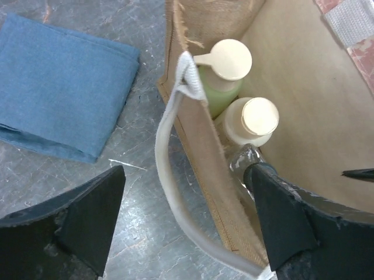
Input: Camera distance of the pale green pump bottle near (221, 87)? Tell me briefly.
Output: Depth: 27.0 centimetres.
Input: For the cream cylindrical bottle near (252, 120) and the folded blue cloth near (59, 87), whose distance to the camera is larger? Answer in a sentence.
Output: That would be the folded blue cloth.
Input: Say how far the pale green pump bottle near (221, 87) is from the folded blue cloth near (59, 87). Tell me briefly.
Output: About 27.7 centimetres.
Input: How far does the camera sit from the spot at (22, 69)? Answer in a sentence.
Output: The camera is 37.1 centimetres from the spot at (22, 69).
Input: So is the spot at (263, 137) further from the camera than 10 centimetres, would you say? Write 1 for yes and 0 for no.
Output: 1
